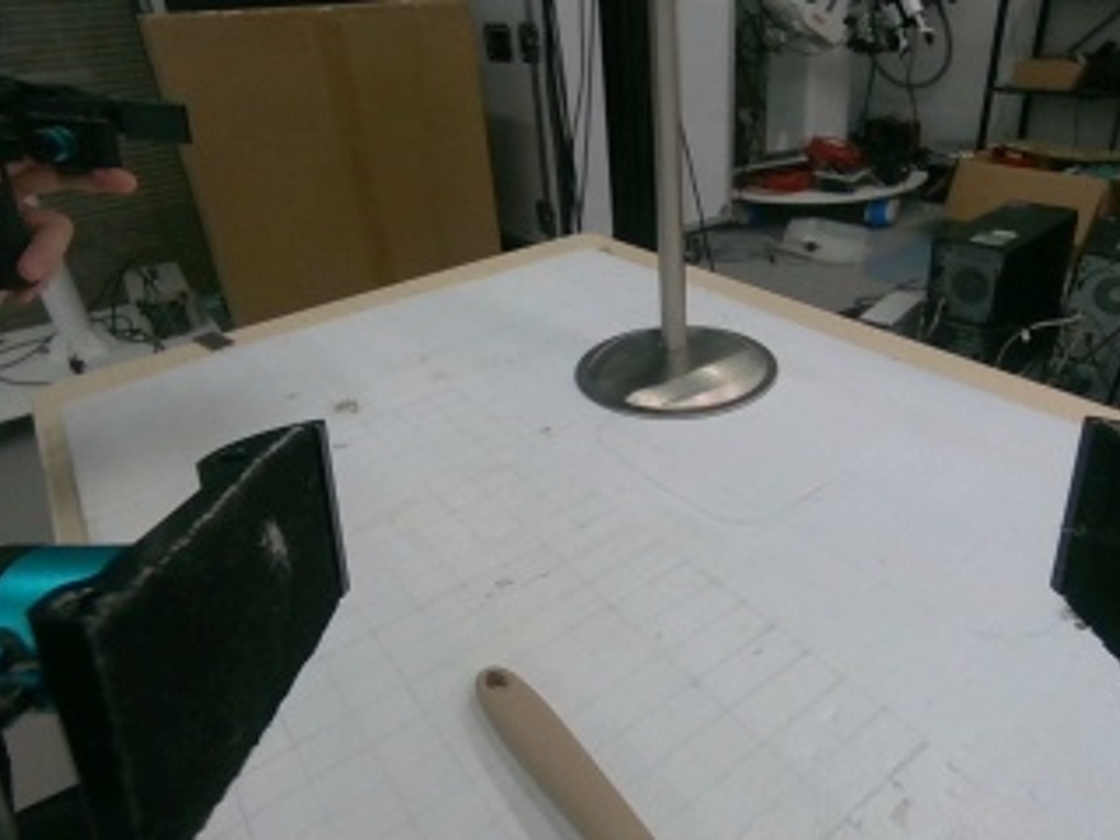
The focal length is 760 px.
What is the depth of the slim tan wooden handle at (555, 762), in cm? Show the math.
Physical span: about 2.1 cm
Opposite edges: (533, 780), (580, 743)
Span in the image = sqrt((580 - 533)^2 + (780 - 743)^2) = 60 px
Distance from the camera = focal length * physical span / span in the image = 760 * 2.1 / 60 = 26.6 cm
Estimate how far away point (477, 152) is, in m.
2.076
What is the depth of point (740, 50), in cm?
306.5
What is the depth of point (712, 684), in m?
0.316
